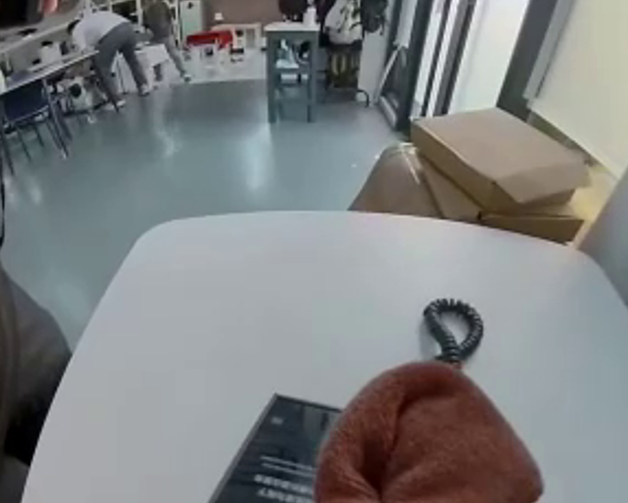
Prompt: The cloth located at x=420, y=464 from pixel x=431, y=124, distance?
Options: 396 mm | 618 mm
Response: 618 mm

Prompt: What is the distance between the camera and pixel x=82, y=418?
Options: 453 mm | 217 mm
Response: 217 mm

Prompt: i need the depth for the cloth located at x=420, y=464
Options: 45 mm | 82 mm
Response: 82 mm

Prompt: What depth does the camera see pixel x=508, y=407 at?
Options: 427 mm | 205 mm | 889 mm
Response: 205 mm

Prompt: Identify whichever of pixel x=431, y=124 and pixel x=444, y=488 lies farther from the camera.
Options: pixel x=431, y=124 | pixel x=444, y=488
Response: pixel x=431, y=124

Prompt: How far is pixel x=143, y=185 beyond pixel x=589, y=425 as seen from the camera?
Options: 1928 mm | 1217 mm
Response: 1928 mm

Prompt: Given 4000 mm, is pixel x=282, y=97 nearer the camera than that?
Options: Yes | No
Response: Yes

